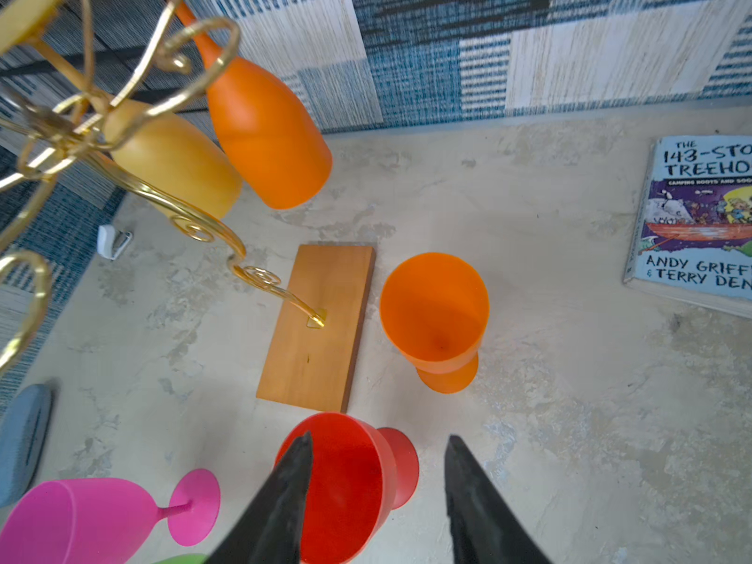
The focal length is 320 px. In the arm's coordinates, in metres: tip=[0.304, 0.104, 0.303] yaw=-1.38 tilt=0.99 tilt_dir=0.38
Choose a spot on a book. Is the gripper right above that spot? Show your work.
Book: at (716, 247)
Going straight down, the gripper lands at: (451, 465)
Error right in the image ≈ 0.291 m
Error up in the image ≈ 0.188 m
Image right, in the arm's axes = (cos(yaw), sin(yaw)) = (cos(-1.38), sin(-1.38)) = (0.190, -0.982)
Image up, in the arm's axes = (-sin(yaw), cos(yaw)) = (0.982, 0.190)
Move = error right * image right + error up * image up = 0.291 * (0.190, -0.982) + 0.188 * (0.982, 0.190) = (0.240, -0.250) m
New position = tip + move = (0.304, 0.104) + (0.240, -0.250) = (0.544, -0.146) m
Length of the move = sqrt(0.240^2 + (-0.250)^2) = 0.347 m
Lined up (within 0.02 m)? 0.347 >= 0.02, so no
